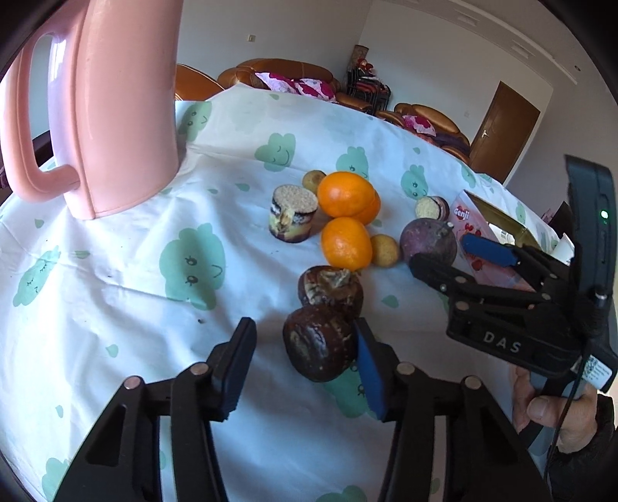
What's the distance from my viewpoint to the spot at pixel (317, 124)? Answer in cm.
~25.8cm

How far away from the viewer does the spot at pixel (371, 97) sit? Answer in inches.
~118.0in

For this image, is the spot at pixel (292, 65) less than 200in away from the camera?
yes

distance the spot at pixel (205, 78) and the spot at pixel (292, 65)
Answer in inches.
~81.4in

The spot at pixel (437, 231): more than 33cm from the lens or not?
no

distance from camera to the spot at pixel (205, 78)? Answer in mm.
~785mm

